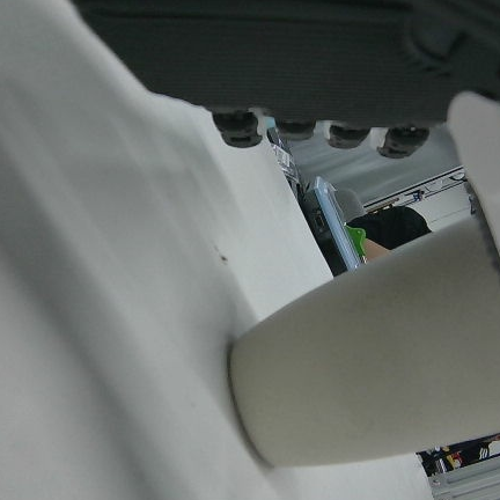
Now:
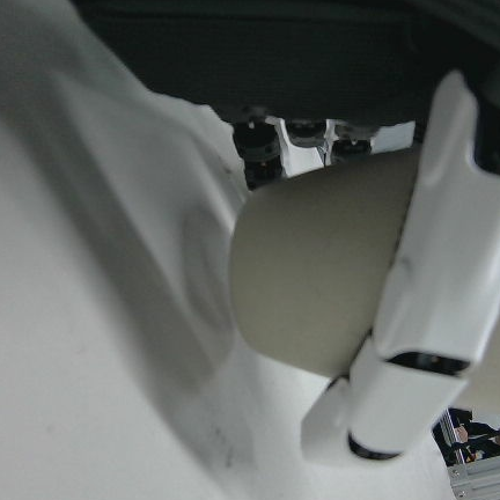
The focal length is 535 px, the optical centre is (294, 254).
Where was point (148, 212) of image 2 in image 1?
[171, 330]
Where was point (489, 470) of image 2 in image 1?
[466, 477]
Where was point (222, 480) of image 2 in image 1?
out of view
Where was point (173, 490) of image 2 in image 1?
out of view
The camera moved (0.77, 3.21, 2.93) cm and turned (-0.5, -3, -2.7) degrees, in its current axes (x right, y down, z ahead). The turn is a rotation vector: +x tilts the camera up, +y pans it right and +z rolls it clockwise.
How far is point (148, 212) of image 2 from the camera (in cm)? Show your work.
Same point in image 1: (171, 330)
Lens distortion: small
With the camera's turn undone = (171, 330) rotated by (0.5, 3, 2.7) degrees = (197, 319)
Parallax in y = 319 - 212 = 107 px
Pixels from centre = 319 - 254 = 65 px
Depth = (focal length * move down - pixels from centre * move ahead) / parallax = (535 * 3.21 - 65 * 2.93) / 107 = (1717.35 - 190.45) / 107 = 1526.9 / 107 = 14.3 cm
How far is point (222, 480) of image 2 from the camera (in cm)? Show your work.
Same point in image 1: out of view, so can't triangulate
Estimated depth: about 13.3 cm
